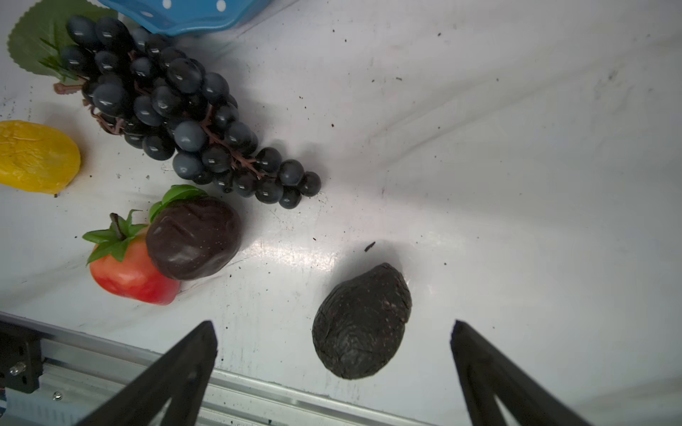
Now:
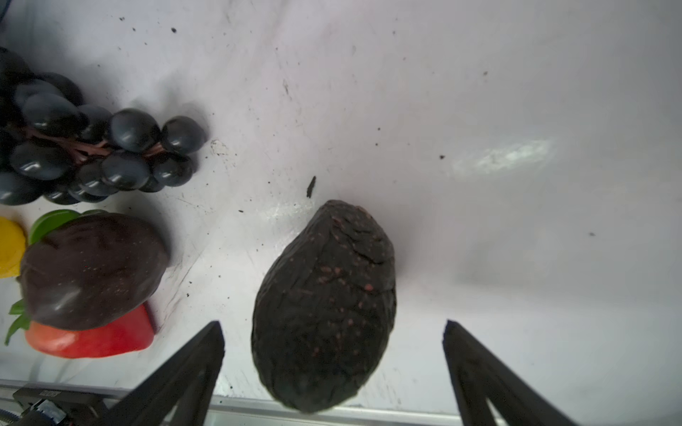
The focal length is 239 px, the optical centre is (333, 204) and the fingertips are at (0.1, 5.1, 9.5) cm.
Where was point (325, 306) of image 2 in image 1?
[382, 321]
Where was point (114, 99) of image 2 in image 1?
[260, 130]
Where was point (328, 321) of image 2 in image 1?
[382, 329]
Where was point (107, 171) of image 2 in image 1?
[265, 188]
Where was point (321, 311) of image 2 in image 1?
[379, 323]
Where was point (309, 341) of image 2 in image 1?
[372, 337]
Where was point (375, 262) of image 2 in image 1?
[407, 307]
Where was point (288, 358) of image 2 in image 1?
[358, 343]
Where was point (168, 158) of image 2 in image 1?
[295, 192]
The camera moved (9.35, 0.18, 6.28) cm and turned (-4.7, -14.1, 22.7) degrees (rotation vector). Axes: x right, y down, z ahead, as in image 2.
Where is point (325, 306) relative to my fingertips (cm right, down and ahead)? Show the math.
In image 1: (382, 321)
Lens distortion: small
With the camera's turn undone = (382, 321) rotated by (4.7, 14.1, -22.7) degrees = (486, 267)
Disparity in x = 486 − 325 = 161 px
Pixels from centre = 486 − 333 = 153 px
Depth = (focal length × move right − pixels from centre × move ahead) / disparity = (239 × 9.35 − 153 × 6.28) / 161 = (2234.65 − 960.84) / 161 = 1273.81 / 161 = 7.9 cm
Right of the camera ≈ -0.3 cm
Down from the camera ≈ 3.1 cm
Offset = (right, down, depth) − fingertips = (-0.3, 3.1, 7.9) − (0.1, 5.1, 9.5) = (-0.4, -2.0, -1.6) cm
Between the fingers? no
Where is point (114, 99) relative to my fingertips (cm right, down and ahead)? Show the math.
In image 1: (260, 130)
Lens distortion: small
With the camera's turn undone = (260, 130) rotated by (4.7, 14.1, -22.7) degrees = (293, 135)
Disparity in x = 293 − 114 = 179 px
Pixels from centre = 293 − 333 = -40 px
Depth = (focal length × move right − pixels from centre × move ahead) / disparity = (239 × 9.35 − (-40) × 6.28) / 179 = (2234.65 − (-251.2)) / 179 = 2485.85 / 179 = 13.9 cm
Right of the camera ≈ -12.8 cm
Down from the camera ≈ -5.7 cm
Offset = (right, down, depth) − fingertips = (-12.8, -5.7, 13.9) − (0.1, 5.1, 9.5) = (-12.9, -10.8, 4.4) cm
Between the fingers? no
